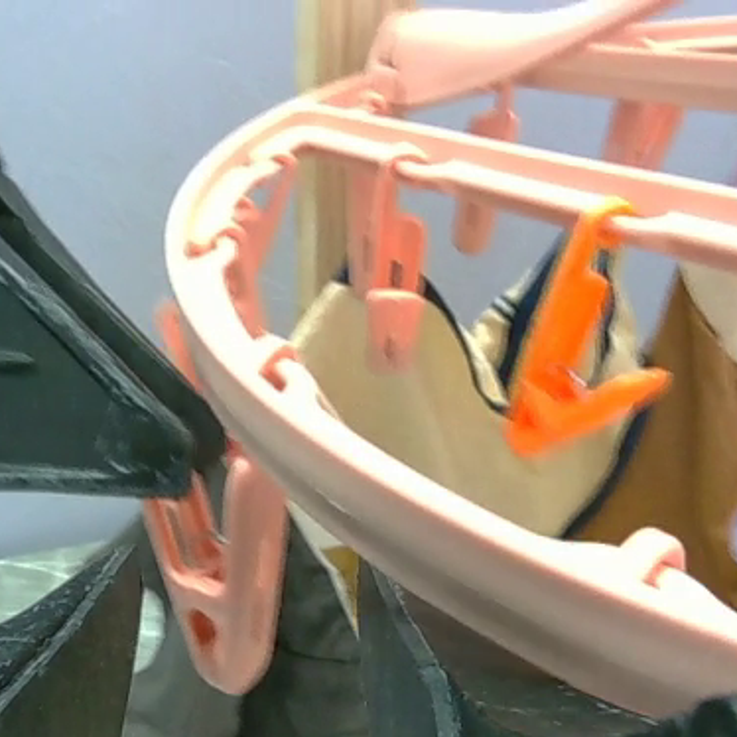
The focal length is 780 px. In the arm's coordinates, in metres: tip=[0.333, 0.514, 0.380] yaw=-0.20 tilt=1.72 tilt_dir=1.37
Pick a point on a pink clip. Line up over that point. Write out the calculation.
Pink clip: at (501, 119)
Spot straight below the gripper: (247, 585)
Offset right in the picture ≈ 0.082 m
Offset up in the picture ≈ 0.177 m
Picture right, in the arm's axes = (cos(yaw), sin(yaw)) = (cos(-0.20), sin(-0.20)) = (0.980, -0.199)
Picture up, in the arm's axes = (-sin(yaw), cos(yaw)) = (0.199, 0.980)
Move = offset right × picture right + offset up × picture up = 0.082 × (0.980, -0.199) + 0.177 × (0.199, 0.980) = (0.116, 0.157) m
New position = tip + move = (0.333, 0.514) + (0.116, 0.157) = (0.449, 0.671) m
Length of the move = √(0.116² + 0.157²) = 0.195 m
Lined up before the move (within 0.02 m)? 0.195 ≥ 0.02, so no
